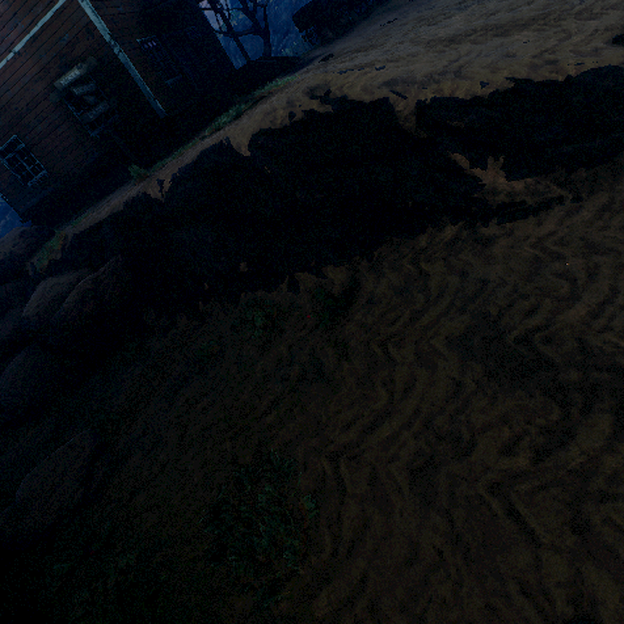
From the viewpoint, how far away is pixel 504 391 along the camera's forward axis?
3641mm

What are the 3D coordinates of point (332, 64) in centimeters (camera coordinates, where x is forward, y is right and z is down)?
(989, 47, -604)

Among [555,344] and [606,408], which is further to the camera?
[555,344]

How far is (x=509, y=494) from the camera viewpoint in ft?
9.93

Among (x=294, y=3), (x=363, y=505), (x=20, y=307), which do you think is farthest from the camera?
(x=294, y=3)

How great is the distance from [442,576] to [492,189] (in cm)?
434

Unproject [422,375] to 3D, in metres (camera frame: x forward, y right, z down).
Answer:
(4.15, 1.03, 0.59)

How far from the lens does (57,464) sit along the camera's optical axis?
580cm

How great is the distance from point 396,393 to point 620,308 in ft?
6.44

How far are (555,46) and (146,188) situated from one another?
776 centimetres

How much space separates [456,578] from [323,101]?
6.78 meters

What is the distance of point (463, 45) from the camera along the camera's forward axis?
7.01 meters

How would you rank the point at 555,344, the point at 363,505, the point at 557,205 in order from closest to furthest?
the point at 363,505
the point at 555,344
the point at 557,205

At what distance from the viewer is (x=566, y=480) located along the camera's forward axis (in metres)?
2.93

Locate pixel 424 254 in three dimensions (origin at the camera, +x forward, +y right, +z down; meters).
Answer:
(5.51, 1.42, -0.76)

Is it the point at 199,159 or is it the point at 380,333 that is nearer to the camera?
the point at 380,333

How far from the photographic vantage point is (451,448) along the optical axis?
3478 millimetres

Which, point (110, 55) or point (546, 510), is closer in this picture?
point (546, 510)

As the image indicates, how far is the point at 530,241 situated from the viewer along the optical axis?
4788 millimetres

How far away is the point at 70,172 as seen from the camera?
1430 cm

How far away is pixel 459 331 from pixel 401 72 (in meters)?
4.83

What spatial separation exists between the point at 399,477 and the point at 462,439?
58 centimetres

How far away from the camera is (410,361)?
4375 millimetres
